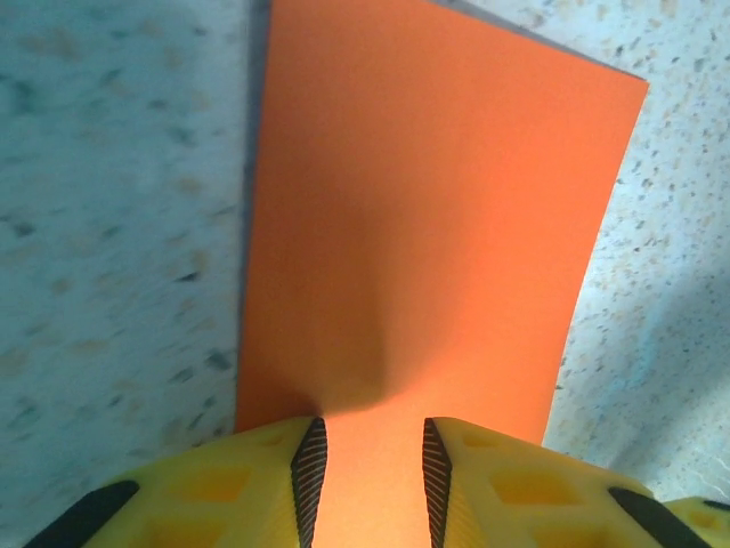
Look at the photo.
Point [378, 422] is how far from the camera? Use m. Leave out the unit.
0.100
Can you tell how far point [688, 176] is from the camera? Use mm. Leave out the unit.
133
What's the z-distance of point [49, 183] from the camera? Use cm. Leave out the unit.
5.4
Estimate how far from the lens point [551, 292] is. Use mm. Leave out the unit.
116
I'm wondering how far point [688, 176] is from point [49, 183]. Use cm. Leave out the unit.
15.9
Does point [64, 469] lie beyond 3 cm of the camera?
yes
